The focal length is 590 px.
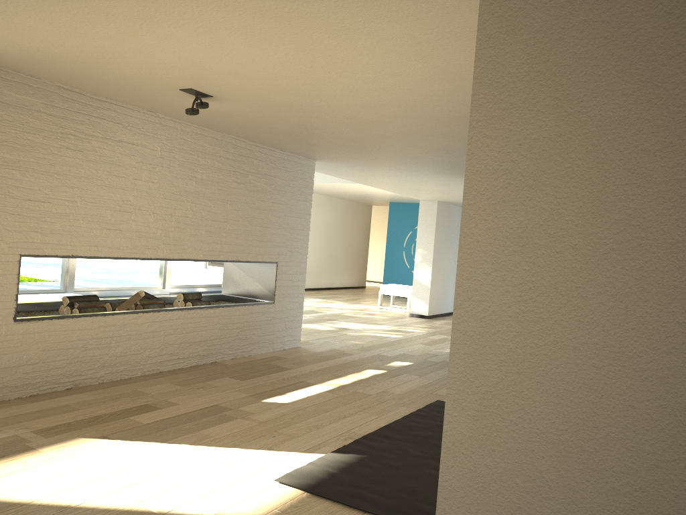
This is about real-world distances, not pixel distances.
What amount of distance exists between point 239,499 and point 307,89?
7.00ft

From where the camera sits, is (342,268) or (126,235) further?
(342,268)

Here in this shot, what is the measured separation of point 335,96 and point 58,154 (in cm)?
180

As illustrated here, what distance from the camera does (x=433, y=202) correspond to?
32.1 feet

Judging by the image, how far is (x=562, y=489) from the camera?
4.80 ft

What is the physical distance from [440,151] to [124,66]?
270 centimetres

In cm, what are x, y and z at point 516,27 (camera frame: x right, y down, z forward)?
(46, -58, 156)

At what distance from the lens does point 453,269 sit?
10.6m

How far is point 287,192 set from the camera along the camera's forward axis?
583 centimetres

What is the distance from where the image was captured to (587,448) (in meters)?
1.44

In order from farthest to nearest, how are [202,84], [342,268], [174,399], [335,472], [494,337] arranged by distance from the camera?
[342,268] → [174,399] → [202,84] → [335,472] → [494,337]

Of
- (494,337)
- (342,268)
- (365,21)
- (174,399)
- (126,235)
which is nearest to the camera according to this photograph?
(494,337)

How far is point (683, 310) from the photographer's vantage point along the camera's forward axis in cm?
134

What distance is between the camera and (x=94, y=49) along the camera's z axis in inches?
114

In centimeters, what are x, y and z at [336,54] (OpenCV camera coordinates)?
(-3, -88, 268)

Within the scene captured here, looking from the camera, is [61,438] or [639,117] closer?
[639,117]

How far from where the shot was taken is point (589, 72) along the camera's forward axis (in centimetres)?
146

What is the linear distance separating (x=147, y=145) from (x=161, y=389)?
1747mm

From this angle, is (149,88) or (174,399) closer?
(149,88)

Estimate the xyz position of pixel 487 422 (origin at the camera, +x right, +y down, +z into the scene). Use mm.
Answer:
(380, 453, 1562)

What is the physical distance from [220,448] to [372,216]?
15728mm

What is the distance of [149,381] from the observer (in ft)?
14.1

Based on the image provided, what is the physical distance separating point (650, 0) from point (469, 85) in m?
1.61
